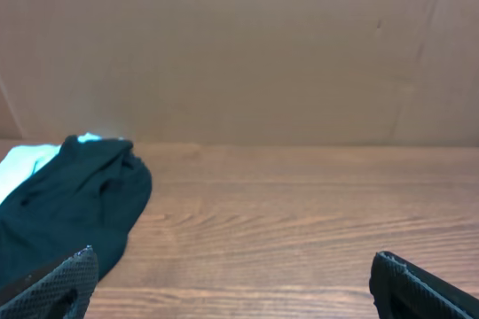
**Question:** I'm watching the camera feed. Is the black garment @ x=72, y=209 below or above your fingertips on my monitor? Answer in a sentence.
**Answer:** In the 2D image, the black garment @ x=72, y=209 is above the fingertips.

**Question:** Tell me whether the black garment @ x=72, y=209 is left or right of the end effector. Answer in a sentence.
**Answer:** Relative to the gripper, the black garment @ x=72, y=209 is on the left.

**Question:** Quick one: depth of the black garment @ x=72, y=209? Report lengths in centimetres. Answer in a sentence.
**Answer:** The z-distance from the camera to the black garment @ x=72, y=209 is 36.8 cm.

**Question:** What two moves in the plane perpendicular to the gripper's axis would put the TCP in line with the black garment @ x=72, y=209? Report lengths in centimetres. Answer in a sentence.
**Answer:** The sideways and vertical offset from the gripper's axis to the black garment @ x=72, y=209 is 21.1 cm to the left and 14.7 cm down.

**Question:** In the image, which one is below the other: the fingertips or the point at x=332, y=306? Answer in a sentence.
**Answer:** The point at x=332, y=306 appears below the fingertips in the image.

